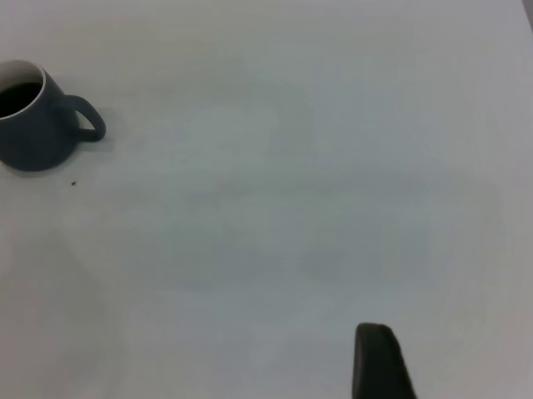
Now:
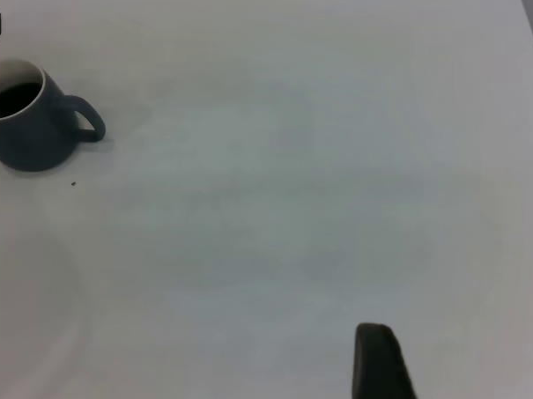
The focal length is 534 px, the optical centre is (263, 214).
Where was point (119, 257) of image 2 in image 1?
[119, 257]
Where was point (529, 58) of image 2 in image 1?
[529, 58]
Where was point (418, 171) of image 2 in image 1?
[418, 171]
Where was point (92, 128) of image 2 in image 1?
[93, 127]
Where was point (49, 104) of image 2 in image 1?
[50, 104]
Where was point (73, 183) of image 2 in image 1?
[73, 183]
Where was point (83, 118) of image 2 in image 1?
[83, 117]
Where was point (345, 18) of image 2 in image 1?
[345, 17]
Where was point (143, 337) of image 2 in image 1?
[143, 337]
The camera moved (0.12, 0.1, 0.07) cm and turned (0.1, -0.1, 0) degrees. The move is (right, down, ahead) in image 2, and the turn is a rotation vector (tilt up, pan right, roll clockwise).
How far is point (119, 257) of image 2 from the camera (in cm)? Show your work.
Same point in image 1: (119, 257)
Lens distortion: small
Corrected for the turn = (119, 257) rotated by (-0.1, 0.1, 0) degrees = (120, 258)
Shift in x = 120 - 119 = 1 px, too small to triangulate
Depth by eye ~ 52.2 cm
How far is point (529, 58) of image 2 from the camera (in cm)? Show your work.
Same point in image 1: (529, 58)
Lens distortion: small
Corrected for the turn = (529, 58) rotated by (-0.1, 0.1, 0) degrees = (530, 59)
Shift in x = 530 - 529 = 1 px, too small to triangulate
Depth by eye ~ 62.6 cm
